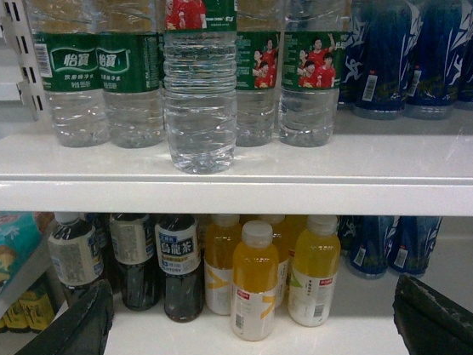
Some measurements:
The real-world distance between the smooth white painted shelf and the yellow drink bottles is approximately 19.5 centimetres.
From the lens, the yellow drink bottles are about 45.5 centimetres away.
The width across the yellow drink bottles works out to 6.2 centimetres.
The distance between the camera and the smooth white painted shelf comes out to 30.8 centimetres.
